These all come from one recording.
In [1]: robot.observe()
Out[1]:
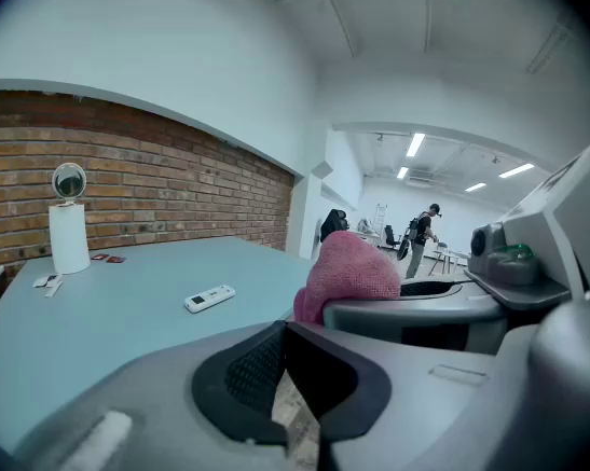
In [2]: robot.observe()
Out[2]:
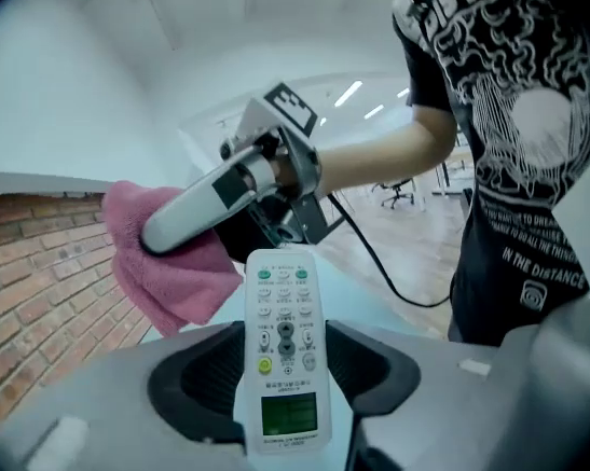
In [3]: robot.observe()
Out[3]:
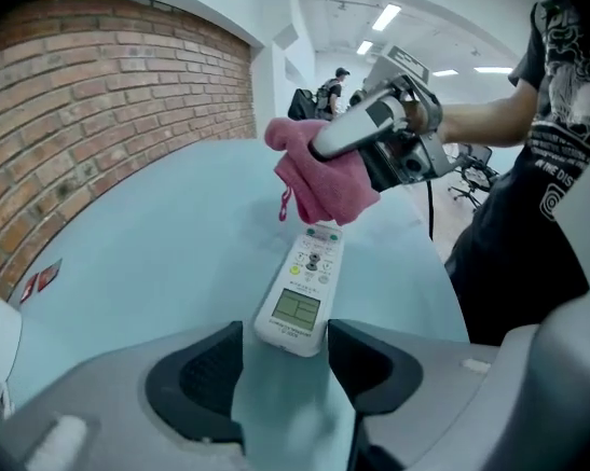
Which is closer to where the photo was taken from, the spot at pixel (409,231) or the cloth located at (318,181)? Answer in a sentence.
It's the cloth located at (318,181).
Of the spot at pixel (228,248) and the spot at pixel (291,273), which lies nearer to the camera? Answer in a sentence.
The spot at pixel (291,273) is the nearer one.
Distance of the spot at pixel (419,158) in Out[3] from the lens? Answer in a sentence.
It's about 13.6 centimeters away.
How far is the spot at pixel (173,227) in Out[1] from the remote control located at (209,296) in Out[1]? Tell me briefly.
Straight line: 67.4 centimeters.
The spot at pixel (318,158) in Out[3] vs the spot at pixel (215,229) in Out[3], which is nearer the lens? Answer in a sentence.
That's the spot at pixel (318,158) in Out[3].
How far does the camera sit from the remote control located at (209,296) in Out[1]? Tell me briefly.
Roughly 35.0 centimeters.
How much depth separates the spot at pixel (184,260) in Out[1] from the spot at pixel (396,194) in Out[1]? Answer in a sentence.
The spot at pixel (396,194) in Out[1] is farther by 433.8 centimeters.
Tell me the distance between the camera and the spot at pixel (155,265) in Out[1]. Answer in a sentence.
It's 46.6 centimeters away.
